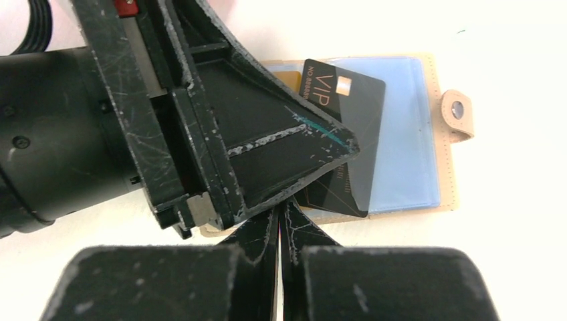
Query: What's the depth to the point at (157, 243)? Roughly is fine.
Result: 17 centimeters
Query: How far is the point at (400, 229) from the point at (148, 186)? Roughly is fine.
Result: 15 centimeters
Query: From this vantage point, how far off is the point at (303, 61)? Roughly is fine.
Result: 18 centimeters
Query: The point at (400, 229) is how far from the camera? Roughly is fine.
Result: 18 centimeters
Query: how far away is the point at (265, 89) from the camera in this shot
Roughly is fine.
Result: 12 centimeters
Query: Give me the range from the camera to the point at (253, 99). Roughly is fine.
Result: 12 centimeters
